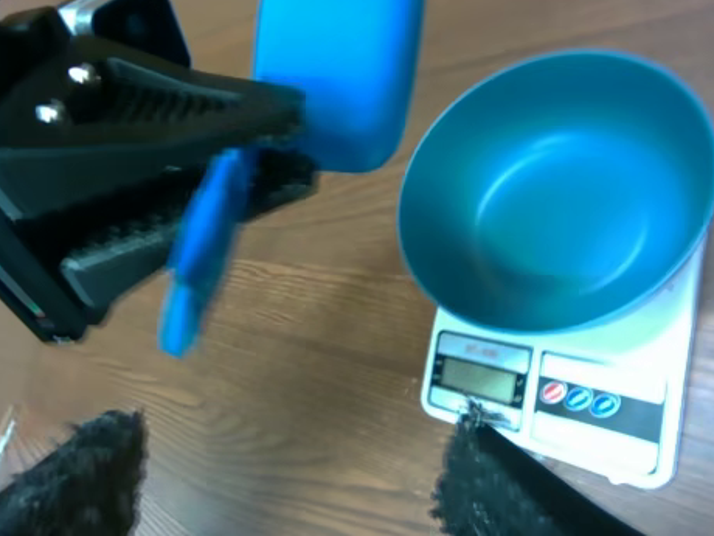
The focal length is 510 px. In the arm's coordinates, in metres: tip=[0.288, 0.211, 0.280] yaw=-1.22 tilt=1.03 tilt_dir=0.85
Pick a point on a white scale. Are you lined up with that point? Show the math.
White scale: at (582, 387)
Spot straight below the gripper: (597, 466)
Error right in the picture ≈ 0.003 m
Error up in the picture ≈ 0.045 m
Picture right, in the arm's axes = (cos(yaw), sin(yaw)) = (cos(-1.22), sin(-1.22)) = (0.344, -0.939)
Picture up, in the arm's axes = (-sin(yaw), cos(yaw)) = (0.939, 0.344)
Move = error right × picture right + error up × picture up = 0.003 × (0.344, -0.939) + 0.045 × (0.939, 0.344) = (0.043, 0.013) m
Target = tip + move = (0.288, 0.211) + (0.043, 0.013) = (0.331, 0.224) m
Length of the move = √(0.043² + 0.013²) = 0.045 m
Lined up (within 0.02 m)? 0.045 ≥ 0.02, so no
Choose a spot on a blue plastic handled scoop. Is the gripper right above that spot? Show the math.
Blue plastic handled scoop: at (339, 24)
Spot straight below the gripper: (597, 466)
Error right in the picture ≈ 0.005 m, ignoring height (the point only appears left of the landing spot because of the viewpoint)
Error up in the picture ≈ 0.114 m
Picture right, in the arm's axes = (cos(yaw), sin(yaw)) = (cos(-1.22), sin(-1.22)) = (0.344, -0.939)
Picture up, in the arm's axes = (-sin(yaw), cos(yaw)) = (0.939, 0.344)
Move = error right × picture right + error up × picture up = 0.005 × (0.344, -0.939) + 0.114 × (0.939, 0.344) = (0.109, 0.035) m
Target = tip + move = (0.288, 0.211) + (0.109, 0.035) = (0.397, 0.246) m
Length of the move = √(0.109² + 0.035²) = 0.114 m
Lined up (within 0.02 m)? 0.114 ≥ 0.02, so no
